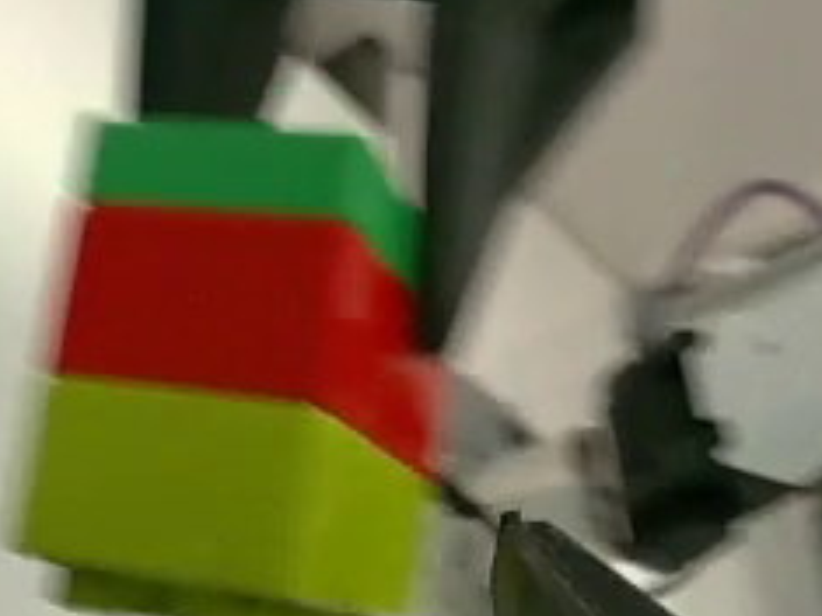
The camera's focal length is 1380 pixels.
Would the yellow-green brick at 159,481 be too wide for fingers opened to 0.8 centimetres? yes
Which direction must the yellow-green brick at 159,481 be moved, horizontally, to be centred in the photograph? right
